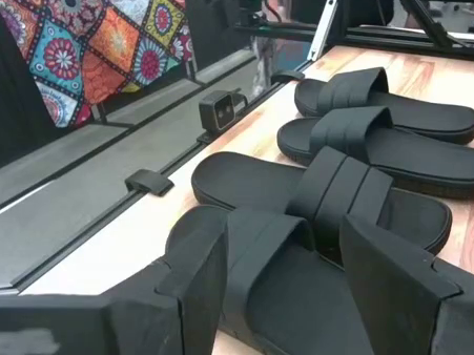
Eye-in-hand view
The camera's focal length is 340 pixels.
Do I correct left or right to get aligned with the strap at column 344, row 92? Confirmed: right.
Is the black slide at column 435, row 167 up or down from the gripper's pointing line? Go down.
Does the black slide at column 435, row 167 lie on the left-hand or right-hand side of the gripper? It's right for the black slide at column 435, row 167.
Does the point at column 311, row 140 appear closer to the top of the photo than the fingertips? Yes.
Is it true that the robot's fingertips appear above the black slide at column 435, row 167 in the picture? No.
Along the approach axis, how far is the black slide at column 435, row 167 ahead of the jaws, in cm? Approx. 24.0 cm.
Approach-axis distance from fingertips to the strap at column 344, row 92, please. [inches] Roughly 14.5 in.
